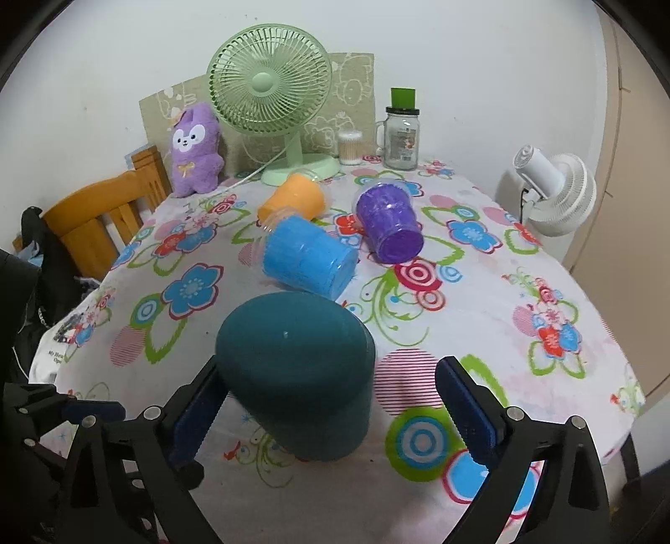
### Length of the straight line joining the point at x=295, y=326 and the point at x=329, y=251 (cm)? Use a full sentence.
Measured in 3D, the distance from the point at x=295, y=326 to the point at x=329, y=251 is 13.6cm.

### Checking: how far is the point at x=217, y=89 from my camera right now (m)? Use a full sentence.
Relative to the camera, the point at x=217, y=89 sits at a depth of 0.311m.

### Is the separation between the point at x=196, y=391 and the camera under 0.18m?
Yes

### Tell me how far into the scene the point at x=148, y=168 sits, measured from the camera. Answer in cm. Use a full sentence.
The distance from the camera to the point at x=148, y=168 is 48.3cm.

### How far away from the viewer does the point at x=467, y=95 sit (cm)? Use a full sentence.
Relative to the camera, the point at x=467, y=95 sits at a depth of 49.7cm.

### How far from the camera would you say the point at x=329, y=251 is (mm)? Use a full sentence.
The point at x=329, y=251 has a depth from the camera of 219mm.

